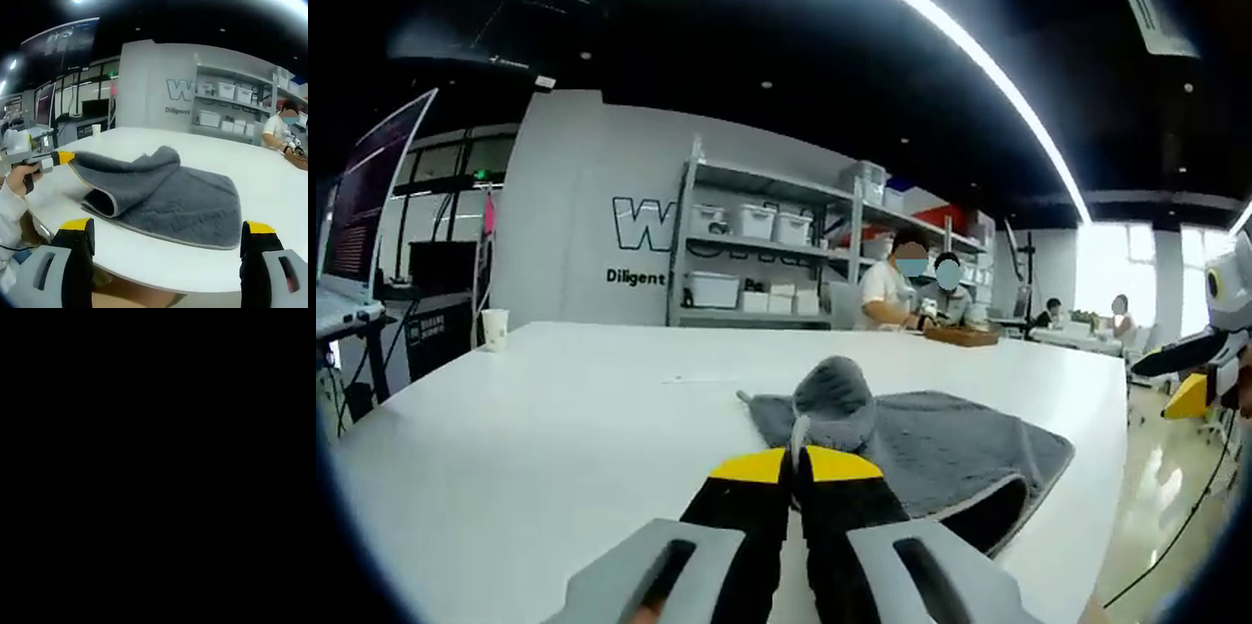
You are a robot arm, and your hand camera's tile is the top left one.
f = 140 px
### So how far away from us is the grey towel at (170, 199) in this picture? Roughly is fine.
32 centimeters.

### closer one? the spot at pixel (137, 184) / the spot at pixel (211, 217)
The spot at pixel (211, 217).

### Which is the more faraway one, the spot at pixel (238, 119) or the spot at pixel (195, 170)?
The spot at pixel (238, 119).

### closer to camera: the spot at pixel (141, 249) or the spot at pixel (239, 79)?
The spot at pixel (141, 249).

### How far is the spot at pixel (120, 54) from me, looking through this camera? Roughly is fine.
283 centimeters.

